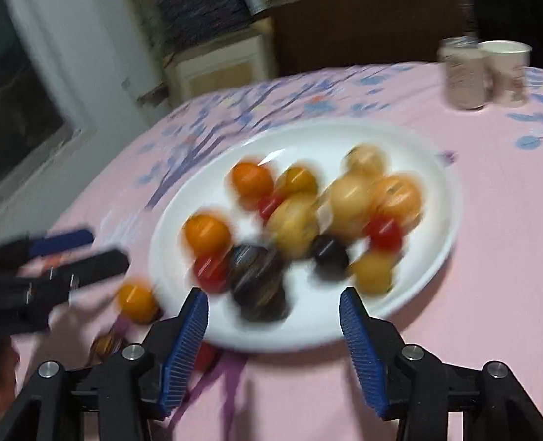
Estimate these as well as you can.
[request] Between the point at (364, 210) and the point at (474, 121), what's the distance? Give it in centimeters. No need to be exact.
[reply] 24cm
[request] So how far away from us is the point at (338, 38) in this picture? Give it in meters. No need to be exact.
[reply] 1.09m
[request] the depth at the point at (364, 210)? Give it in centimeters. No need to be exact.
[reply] 21cm
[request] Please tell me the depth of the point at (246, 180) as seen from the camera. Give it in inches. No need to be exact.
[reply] 11in
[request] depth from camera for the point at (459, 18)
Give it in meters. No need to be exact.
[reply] 0.81m
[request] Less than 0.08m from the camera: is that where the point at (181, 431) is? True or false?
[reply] false
